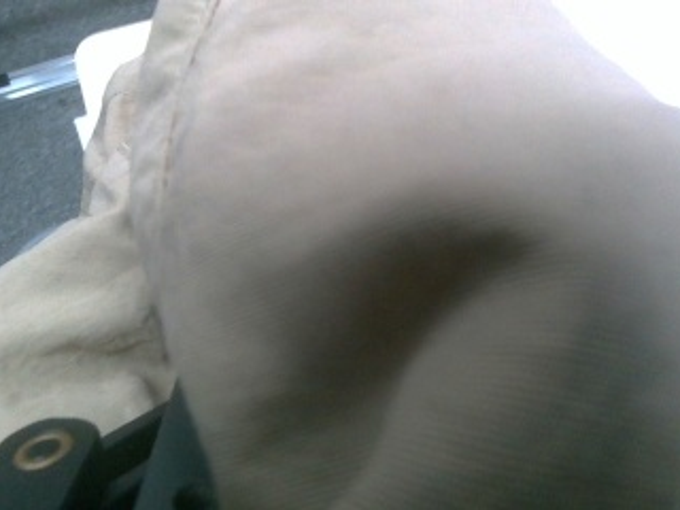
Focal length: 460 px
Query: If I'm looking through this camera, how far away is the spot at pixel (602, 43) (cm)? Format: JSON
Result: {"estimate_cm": 41.7}
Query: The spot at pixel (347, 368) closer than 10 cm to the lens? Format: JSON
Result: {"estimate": true}
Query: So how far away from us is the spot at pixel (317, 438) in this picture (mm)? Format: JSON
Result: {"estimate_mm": 64}
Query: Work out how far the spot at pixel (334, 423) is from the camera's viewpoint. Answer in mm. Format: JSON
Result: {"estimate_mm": 65}
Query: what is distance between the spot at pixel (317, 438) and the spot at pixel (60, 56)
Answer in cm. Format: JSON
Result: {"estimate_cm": 137.4}
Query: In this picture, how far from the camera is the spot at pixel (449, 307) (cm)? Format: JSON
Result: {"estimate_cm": 6.3}
